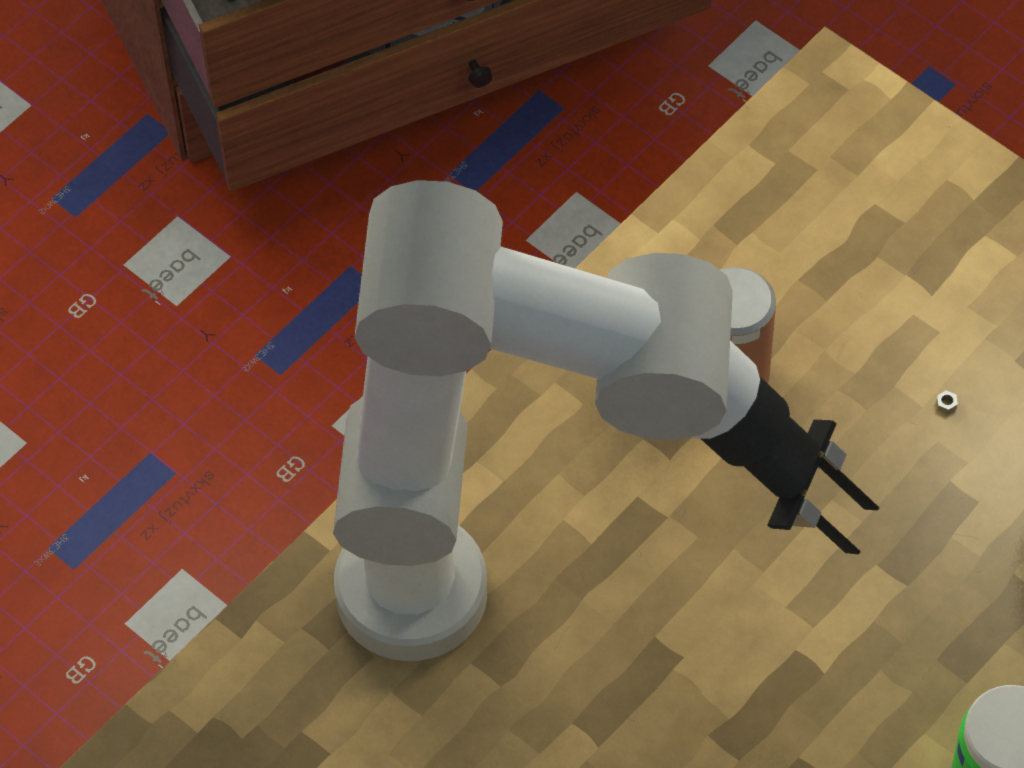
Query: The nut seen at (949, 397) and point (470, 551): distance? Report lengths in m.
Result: about 0.43 meters
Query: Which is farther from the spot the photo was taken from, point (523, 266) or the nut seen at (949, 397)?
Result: the nut seen at (949, 397)
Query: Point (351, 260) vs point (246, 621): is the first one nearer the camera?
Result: nope
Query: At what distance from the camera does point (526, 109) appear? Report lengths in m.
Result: about 4.13 meters
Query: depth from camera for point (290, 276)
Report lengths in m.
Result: about 4.02 meters
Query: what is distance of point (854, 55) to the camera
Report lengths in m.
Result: about 3.09 meters
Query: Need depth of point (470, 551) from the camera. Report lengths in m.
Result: about 2.79 meters
